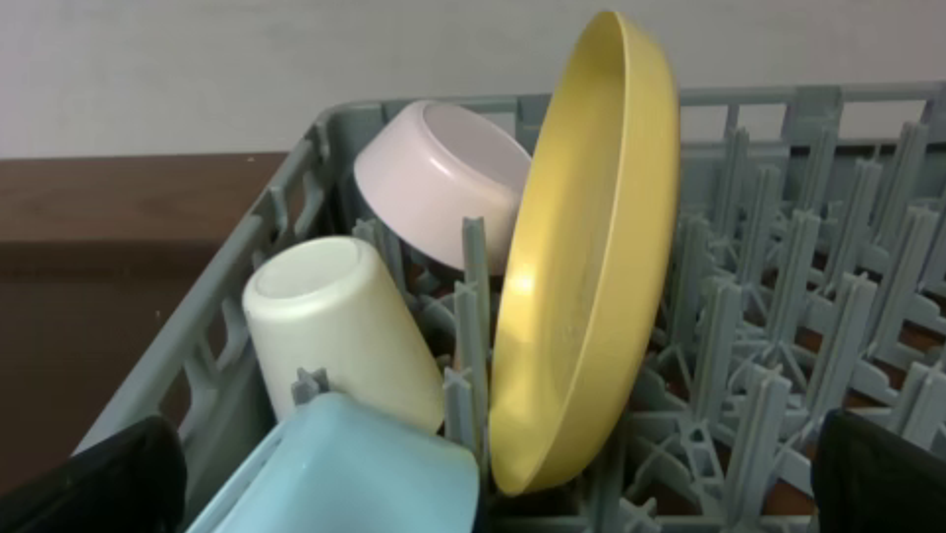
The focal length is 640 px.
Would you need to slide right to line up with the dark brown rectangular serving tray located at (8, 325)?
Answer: No
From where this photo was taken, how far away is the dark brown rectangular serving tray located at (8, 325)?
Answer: Around 405mm
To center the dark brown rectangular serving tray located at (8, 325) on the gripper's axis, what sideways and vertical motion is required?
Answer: 308mm to the left, 149mm down
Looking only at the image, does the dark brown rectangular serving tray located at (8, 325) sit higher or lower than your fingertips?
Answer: Higher
